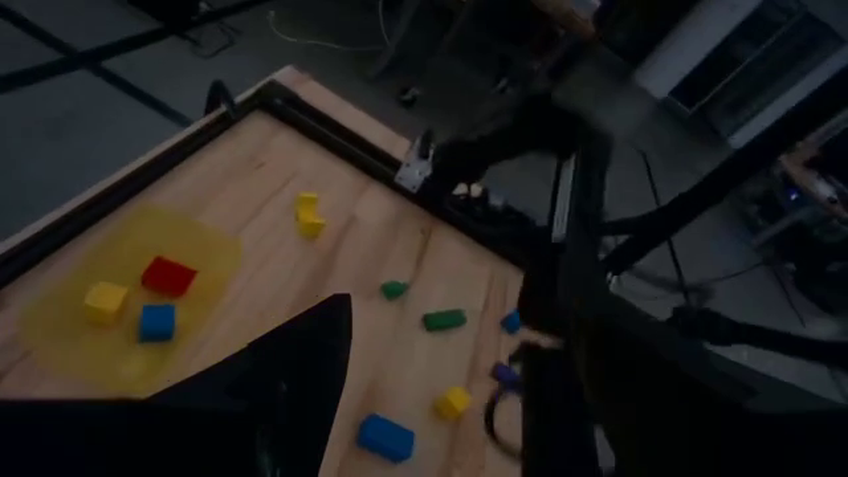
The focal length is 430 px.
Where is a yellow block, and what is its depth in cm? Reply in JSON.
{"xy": [452, 404], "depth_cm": 56.4}
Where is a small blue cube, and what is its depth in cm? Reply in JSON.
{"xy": [384, 437], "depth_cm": 48.8}
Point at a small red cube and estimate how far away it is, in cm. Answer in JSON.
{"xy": [168, 277], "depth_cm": 48.6}
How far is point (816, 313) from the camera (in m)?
4.414
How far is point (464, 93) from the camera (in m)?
3.356
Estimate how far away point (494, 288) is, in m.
0.800
